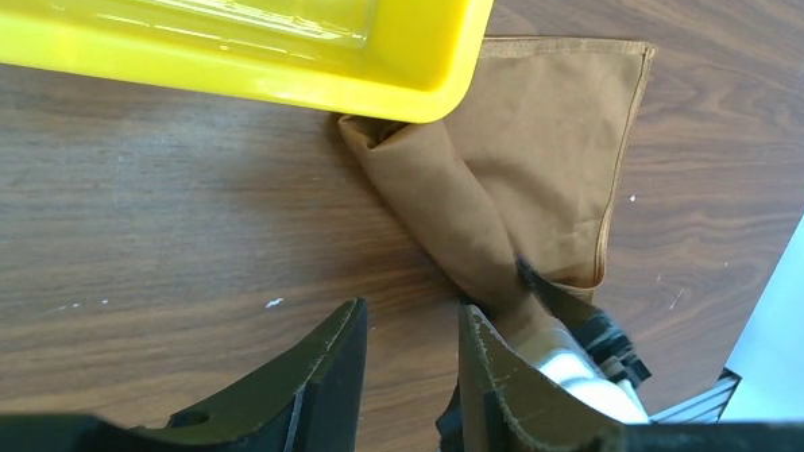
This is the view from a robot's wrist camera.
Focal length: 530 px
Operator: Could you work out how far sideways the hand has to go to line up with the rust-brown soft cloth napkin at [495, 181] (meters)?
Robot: Measured left/right from the fingertips, the rust-brown soft cloth napkin at [495, 181] sits 0.042m right.
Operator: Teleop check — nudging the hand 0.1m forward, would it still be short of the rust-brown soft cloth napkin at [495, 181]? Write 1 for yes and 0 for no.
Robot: 1
